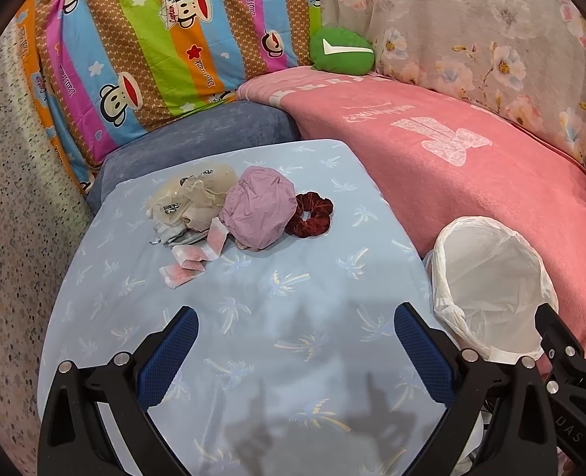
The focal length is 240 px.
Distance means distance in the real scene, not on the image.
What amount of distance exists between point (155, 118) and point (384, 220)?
0.98 metres

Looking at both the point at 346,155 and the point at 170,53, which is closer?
the point at 346,155

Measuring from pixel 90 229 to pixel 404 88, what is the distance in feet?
3.84

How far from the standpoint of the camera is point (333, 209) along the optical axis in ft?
1.26

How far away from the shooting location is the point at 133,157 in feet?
2.15

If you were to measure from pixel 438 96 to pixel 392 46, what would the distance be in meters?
0.38

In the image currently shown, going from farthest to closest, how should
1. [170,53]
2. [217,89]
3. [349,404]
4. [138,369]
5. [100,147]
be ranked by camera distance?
[217,89] → [100,147] → [170,53] → [349,404] → [138,369]

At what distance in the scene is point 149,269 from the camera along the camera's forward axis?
13.11 inches

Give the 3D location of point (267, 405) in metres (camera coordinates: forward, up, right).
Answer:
(0.198, -0.167, -0.026)

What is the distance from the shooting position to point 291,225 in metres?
0.34

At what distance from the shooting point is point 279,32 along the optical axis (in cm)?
84.5

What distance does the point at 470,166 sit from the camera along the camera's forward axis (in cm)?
38.0

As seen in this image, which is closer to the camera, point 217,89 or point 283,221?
point 283,221

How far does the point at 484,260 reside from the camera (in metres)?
0.34

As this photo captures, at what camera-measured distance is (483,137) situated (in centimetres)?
46.8

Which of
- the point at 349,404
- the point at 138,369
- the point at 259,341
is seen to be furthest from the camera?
the point at 259,341

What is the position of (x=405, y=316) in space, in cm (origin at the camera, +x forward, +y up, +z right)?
(9.9, -3.7, 5.2)

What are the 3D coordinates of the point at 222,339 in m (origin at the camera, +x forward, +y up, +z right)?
(0.252, -0.117, -0.081)

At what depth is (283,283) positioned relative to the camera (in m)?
0.30

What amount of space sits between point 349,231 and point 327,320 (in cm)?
14.2

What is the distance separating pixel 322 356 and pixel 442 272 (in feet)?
0.59

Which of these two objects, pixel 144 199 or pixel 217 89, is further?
pixel 217 89

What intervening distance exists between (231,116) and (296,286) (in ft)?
2.58
